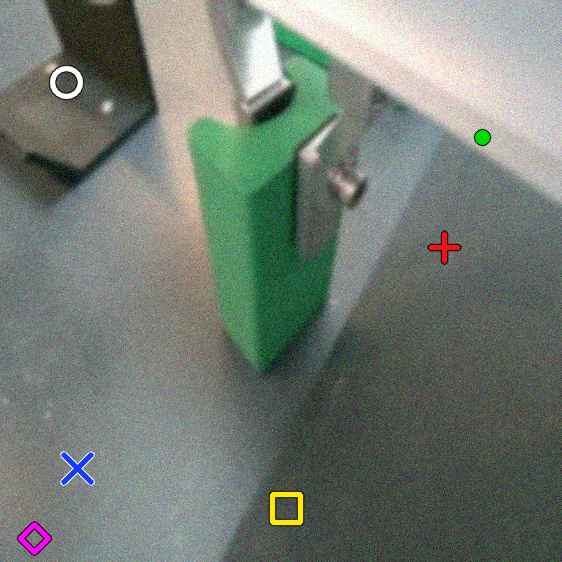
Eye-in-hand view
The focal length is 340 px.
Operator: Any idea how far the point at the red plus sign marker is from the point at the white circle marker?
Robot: 0.318 metres.
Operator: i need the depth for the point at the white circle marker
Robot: 0.297 metres.
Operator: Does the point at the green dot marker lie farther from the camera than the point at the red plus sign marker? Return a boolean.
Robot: False
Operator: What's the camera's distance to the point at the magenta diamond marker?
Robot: 0.153 metres.
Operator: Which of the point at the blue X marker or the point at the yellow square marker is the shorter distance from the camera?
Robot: The point at the yellow square marker.
